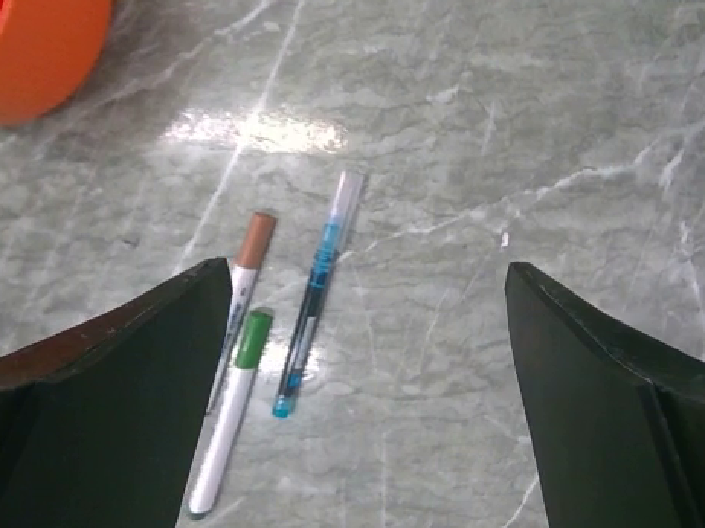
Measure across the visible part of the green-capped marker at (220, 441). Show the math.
Real span ≈ 12.2 cm
Edge pixels: (197, 518), (261, 310)
Apparent span = √((261 − 197)² + (518 − 310)²) = 218 px
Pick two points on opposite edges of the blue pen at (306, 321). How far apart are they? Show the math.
Real span ≈ 14.0 cm
Edge pixels: (277, 416), (354, 173)
Apparent span = √((354 − 277)² + (416 − 173)²) = 255 px
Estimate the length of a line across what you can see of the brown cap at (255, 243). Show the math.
Real span ≈ 3.2 cm
Edge pixels: (246, 268), (266, 213)
Apparent span = √((266 − 246)² + (268 − 213)²) = 59 px
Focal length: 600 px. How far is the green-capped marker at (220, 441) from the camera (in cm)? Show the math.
Depth = focal length × real span ÷ apparent span = 600 × 12.2 ÷ 218 = 33.6 cm
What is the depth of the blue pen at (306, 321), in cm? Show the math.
Depth = focal length × real span ÷ apparent span = 600 × 14.0 ÷ 255 = 32.9 cm
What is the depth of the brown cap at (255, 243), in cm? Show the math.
Depth = focal length × real span ÷ apparent span = 600 × 3.2 ÷ 59 = 32.5 cm
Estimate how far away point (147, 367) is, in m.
0.099
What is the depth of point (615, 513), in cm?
7.7
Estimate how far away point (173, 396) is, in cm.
11.1
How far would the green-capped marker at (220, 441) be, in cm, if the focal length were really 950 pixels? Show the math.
Depth = focal length × real span ÷ apparent span = 950 × 12.2 ÷ 218 = 53.2 cm
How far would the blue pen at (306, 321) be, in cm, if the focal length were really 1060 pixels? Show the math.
Depth = focal length × real span ÷ apparent span = 1060 × 14.0 ÷ 255 = 58.2 cm
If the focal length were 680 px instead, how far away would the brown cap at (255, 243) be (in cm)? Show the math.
Depth = focal length × real span ÷ apparent span = 680 × 3.2 ÷ 59 = 36.9 cm
